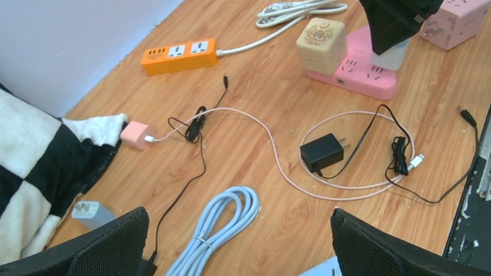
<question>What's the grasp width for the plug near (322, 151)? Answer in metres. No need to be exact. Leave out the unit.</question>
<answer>0.05</answer>
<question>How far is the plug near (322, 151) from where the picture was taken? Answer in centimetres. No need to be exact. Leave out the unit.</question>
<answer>41</answer>
